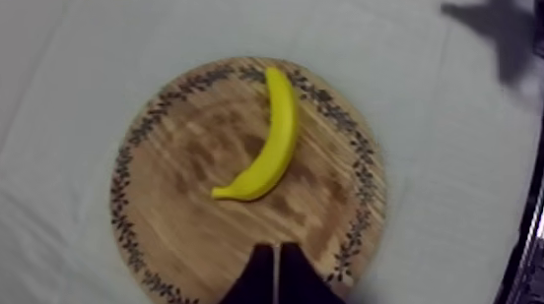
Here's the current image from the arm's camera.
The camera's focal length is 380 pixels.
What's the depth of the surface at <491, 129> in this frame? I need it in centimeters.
39 cm.
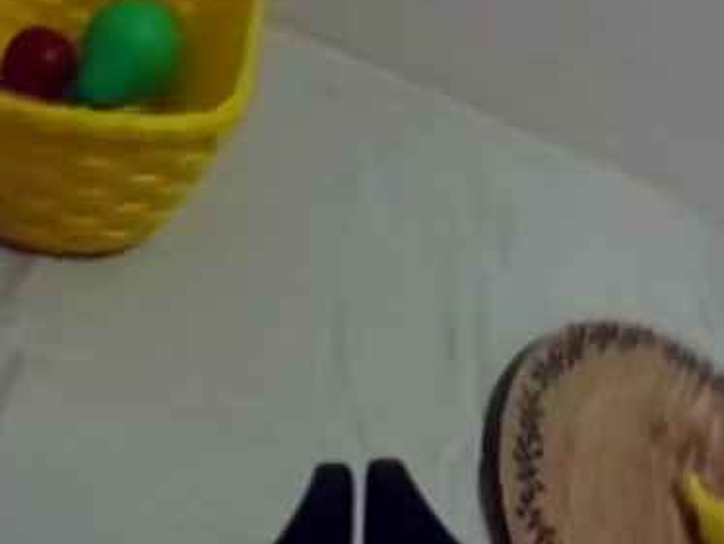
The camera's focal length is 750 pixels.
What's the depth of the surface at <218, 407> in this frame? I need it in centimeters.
36 cm.
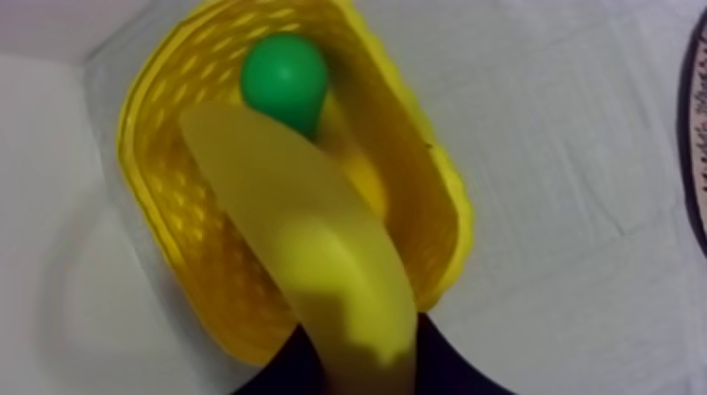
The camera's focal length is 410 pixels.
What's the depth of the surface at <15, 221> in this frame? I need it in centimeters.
26 cm.
